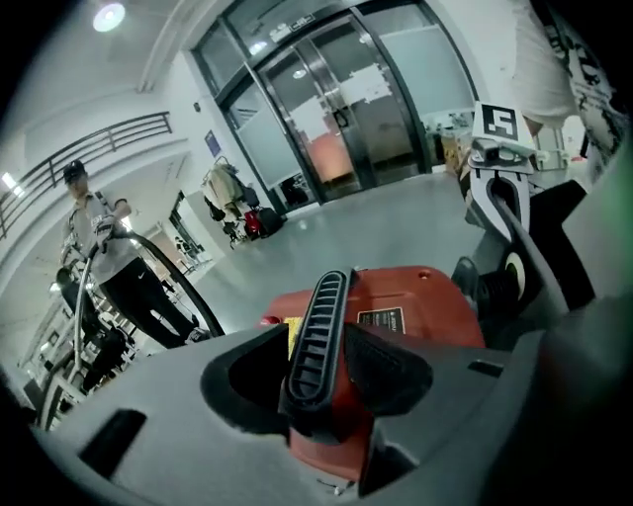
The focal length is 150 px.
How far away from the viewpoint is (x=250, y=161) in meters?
2.48

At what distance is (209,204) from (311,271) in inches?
118.97

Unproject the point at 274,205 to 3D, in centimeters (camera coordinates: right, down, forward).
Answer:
(-83.0, -93.3, 287.6)

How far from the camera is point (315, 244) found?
1.40 metres

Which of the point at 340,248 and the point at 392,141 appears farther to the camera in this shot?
the point at 392,141

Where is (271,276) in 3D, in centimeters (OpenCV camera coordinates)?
(-38.7, 22.1, 126.7)

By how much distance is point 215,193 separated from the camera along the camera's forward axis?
219.4 cm

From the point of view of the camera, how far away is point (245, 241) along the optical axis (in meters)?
3.06

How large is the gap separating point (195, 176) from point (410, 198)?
4316 mm

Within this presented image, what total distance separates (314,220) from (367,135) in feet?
4.59

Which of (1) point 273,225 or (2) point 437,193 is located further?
(1) point 273,225

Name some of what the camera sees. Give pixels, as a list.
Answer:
- person [110, 258]

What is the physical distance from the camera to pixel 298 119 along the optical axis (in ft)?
5.85

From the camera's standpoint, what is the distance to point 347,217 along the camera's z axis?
1.57 m

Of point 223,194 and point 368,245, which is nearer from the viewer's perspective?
point 368,245

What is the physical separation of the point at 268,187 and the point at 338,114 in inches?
71.22

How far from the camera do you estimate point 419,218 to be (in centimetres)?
96.4

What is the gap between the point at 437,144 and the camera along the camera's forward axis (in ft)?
4.52
